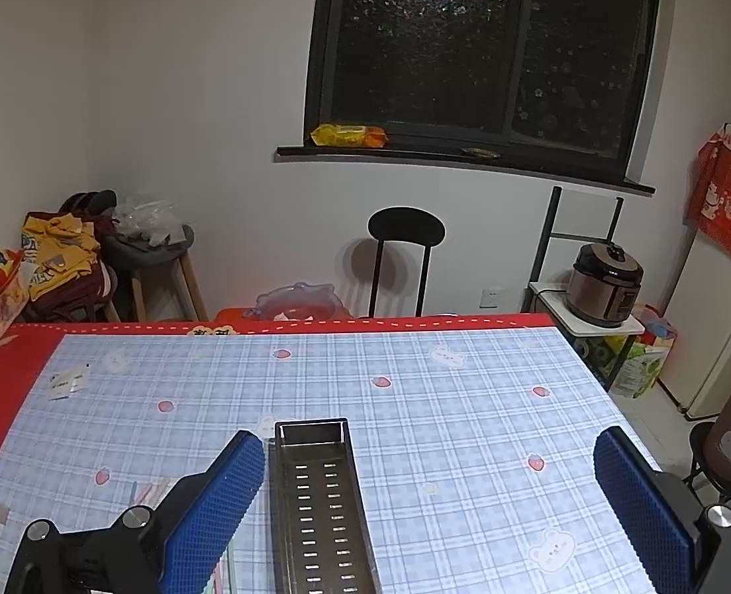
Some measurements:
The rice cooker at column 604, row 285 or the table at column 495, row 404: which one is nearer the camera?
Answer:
table
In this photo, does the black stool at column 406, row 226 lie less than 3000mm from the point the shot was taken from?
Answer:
Yes
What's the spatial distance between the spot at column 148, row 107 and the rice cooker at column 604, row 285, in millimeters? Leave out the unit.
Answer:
1728
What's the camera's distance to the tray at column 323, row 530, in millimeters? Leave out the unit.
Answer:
420
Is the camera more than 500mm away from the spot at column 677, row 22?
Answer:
Yes
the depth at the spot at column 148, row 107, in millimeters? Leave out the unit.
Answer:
1158
